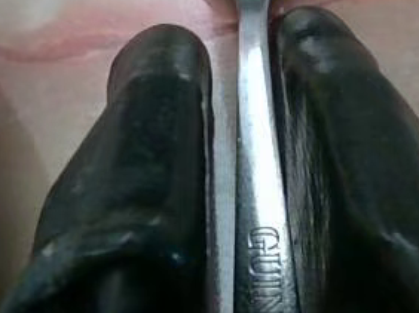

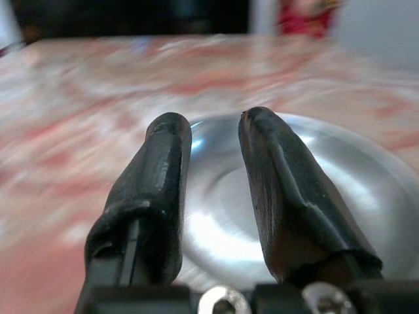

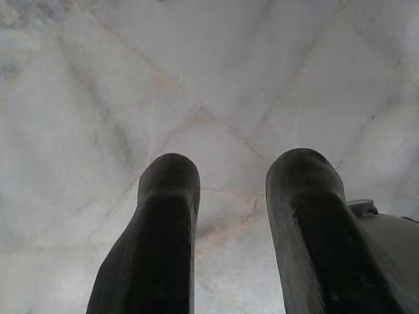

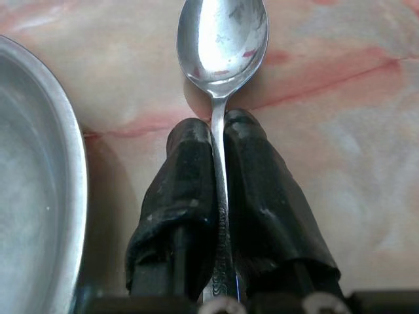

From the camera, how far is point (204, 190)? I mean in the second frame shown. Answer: 8.3 in
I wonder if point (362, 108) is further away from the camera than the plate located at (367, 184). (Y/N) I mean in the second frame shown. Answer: Y
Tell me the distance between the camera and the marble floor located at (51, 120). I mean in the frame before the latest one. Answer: 26.4 in
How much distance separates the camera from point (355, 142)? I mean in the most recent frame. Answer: 4.0 in
